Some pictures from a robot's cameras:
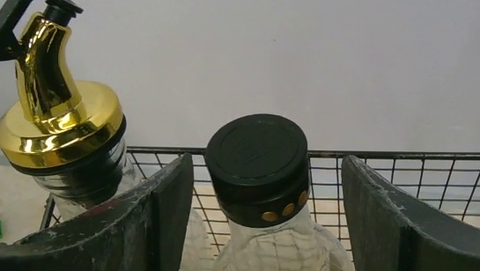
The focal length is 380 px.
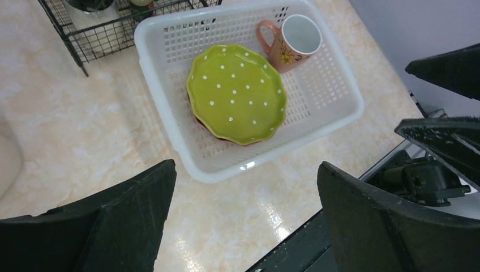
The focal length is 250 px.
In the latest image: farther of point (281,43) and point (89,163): Point (281,43).
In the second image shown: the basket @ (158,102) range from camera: 0.337 m.
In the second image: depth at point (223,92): 0.448 m.
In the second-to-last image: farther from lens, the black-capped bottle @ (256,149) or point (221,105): Point (221,105).
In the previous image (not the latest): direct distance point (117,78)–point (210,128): 0.124 m.
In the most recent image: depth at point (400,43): 0.663 m.
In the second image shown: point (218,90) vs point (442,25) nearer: Point (218,90).
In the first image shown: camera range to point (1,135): 0.114 m.
